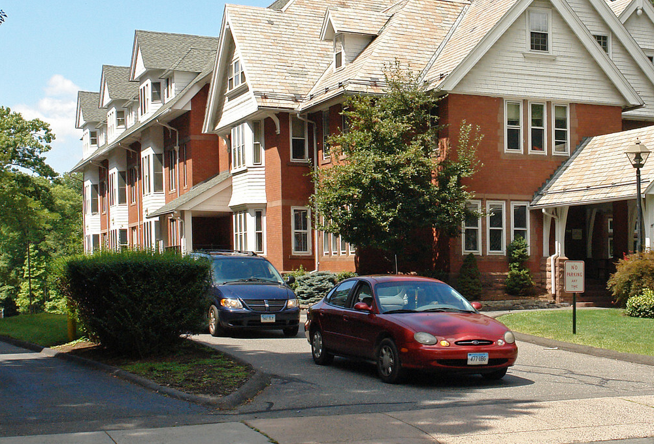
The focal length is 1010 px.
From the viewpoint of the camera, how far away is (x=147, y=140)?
51.0 metres

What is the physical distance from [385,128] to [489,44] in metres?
4.73

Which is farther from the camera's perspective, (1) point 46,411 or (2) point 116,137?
(2) point 116,137

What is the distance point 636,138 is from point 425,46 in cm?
793

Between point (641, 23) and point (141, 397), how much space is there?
29735mm

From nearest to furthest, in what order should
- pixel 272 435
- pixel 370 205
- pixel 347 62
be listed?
pixel 272 435, pixel 370 205, pixel 347 62

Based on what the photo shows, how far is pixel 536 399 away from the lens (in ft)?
42.9

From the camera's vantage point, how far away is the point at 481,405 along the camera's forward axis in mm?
12766

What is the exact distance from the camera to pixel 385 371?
14732 millimetres

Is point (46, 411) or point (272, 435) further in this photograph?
point (46, 411)

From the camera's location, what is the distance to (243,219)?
38209 millimetres

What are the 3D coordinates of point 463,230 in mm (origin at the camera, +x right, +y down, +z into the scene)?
(4059, 268, 29902)

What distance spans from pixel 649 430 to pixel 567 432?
0.94 m

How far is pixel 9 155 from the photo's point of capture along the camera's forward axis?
50684mm

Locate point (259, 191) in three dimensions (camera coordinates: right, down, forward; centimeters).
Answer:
(-234, -110, 3633)

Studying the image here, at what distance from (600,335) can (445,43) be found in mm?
15262

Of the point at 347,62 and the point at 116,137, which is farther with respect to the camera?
the point at 116,137

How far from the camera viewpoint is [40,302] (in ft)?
217

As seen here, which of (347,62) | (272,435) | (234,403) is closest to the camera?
(272,435)

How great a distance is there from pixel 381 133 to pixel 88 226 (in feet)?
140

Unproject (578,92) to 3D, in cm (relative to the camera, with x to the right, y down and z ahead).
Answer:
(808, -415, 3166)

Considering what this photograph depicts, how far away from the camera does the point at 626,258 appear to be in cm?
2627

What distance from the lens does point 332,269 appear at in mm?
33923
